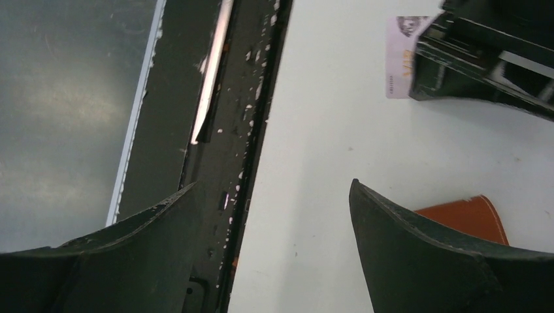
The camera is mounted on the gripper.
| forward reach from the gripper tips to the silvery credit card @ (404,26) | 20.2cm |
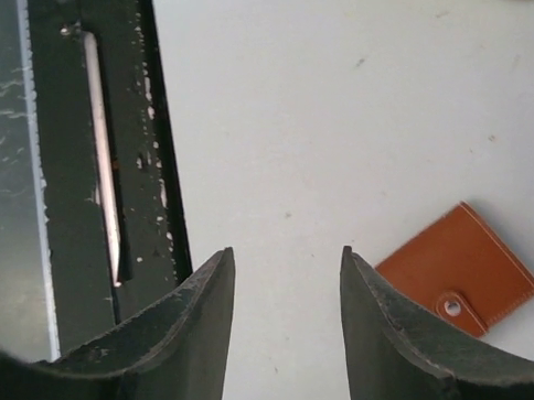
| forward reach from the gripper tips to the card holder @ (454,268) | 8.6cm |
